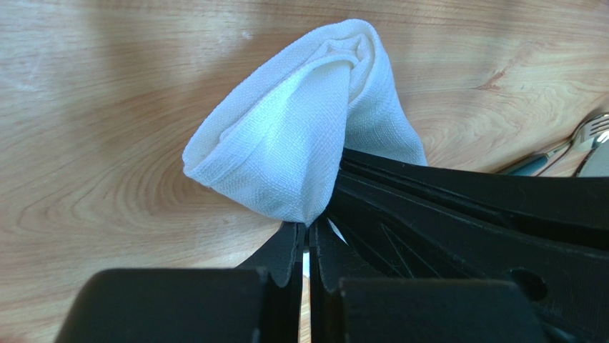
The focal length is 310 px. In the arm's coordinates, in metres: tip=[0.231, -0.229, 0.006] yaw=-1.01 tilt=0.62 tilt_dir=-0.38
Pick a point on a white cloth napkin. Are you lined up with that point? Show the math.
White cloth napkin: at (314, 106)
Spot straight below the gripper: (301, 206)
Offset right in the picture ≈ -0.009 m, after correcting for the viewing angle (in raw pixels, the point is right of the landing spot)
Offset up in the picture ≈ 0.060 m
Picture right, in the arm's axes = (cos(yaw), sin(yaw)) = (cos(-1.01), sin(-1.01)) = (0.532, -0.847)
Picture up, in the arm's axes = (-sin(yaw), cos(yaw)) = (0.847, 0.532)
Move = offset right × picture right + offset up × picture up = -0.009 × (0.532, -0.847) + 0.060 × (0.847, 0.532) = (0.046, 0.040) m
Target = tip + move = (0.231, -0.229) + (0.046, 0.040) = (0.277, -0.189) m
Distance to move = √(0.046² + 0.040²) = 0.061 m
Lined up (within 0.02 m)? 0.061 ≥ 0.02, so no
